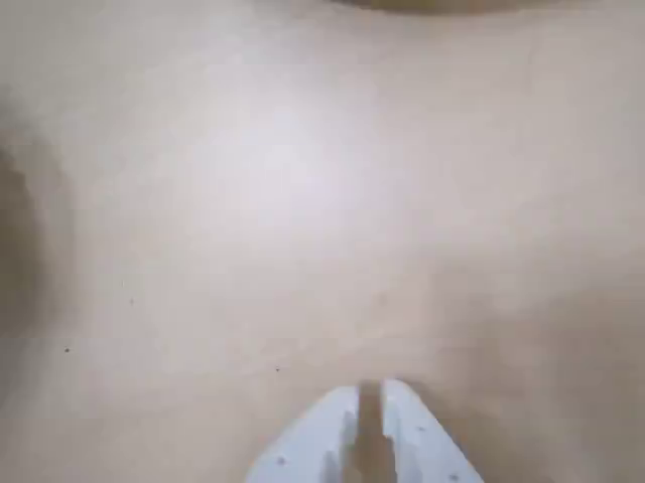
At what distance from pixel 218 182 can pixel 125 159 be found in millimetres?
33

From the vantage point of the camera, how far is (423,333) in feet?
0.382

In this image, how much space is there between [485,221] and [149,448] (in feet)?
0.466

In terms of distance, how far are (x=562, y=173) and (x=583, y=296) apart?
0.039m

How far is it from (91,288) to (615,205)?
17.6cm

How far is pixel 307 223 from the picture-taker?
0.382 ft

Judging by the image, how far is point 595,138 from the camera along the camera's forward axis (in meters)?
0.106

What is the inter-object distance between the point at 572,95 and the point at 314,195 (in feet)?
0.273

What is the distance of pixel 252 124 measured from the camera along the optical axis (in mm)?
115

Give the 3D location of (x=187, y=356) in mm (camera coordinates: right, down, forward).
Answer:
(-38, 33, 126)

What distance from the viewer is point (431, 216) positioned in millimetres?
112

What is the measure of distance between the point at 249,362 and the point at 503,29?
0.133 m

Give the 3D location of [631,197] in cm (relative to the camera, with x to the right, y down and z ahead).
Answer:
(10.4, -2.1, 10.6)

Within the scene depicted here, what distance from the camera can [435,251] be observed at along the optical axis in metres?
0.113

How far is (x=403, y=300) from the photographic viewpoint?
0.116 m

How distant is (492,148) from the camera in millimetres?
108

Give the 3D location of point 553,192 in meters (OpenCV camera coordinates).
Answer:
(0.080, -0.022, 0.108)

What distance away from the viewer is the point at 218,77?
0.115 metres
